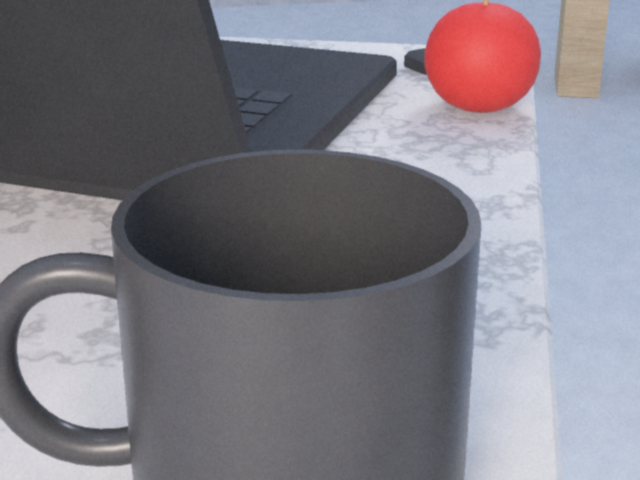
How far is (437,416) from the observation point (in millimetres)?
257

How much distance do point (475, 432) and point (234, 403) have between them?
117 mm

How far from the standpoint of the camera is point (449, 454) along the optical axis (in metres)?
0.268

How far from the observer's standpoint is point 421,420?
0.828 feet

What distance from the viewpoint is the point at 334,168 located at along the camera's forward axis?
0.998 ft

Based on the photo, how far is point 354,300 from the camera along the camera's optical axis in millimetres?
230

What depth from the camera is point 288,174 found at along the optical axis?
0.306m

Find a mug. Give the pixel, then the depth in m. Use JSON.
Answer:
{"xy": [268, 352], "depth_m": 0.233}

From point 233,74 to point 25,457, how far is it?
342 millimetres

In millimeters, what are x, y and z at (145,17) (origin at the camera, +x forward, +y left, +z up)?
(401, 63, 80)

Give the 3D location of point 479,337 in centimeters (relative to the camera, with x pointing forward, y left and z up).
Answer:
(38.6, -5.5, -3.4)

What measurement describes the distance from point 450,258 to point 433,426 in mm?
41

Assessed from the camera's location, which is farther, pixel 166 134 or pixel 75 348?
pixel 166 134

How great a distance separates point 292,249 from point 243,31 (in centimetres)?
338.8

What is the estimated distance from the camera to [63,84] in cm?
44.5

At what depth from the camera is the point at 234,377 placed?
0.779ft
